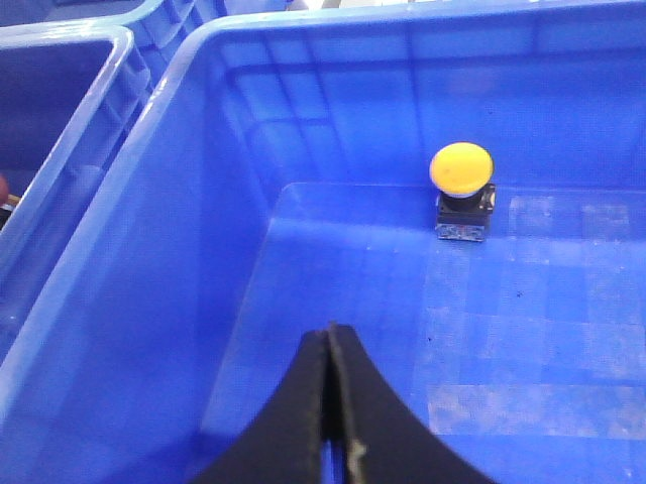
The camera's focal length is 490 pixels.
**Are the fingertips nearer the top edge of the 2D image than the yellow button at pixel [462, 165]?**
No.

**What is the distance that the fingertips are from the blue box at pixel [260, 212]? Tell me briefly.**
About 29 cm from the blue box at pixel [260, 212].

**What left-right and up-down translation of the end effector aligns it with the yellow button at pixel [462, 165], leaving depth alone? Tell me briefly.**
Shift it 9 cm right and 0 cm up.

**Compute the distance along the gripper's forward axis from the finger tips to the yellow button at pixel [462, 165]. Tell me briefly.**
About 20 cm.

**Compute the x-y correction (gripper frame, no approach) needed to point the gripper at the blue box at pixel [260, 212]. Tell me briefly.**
Move the gripper 5 cm left and 5 cm down.

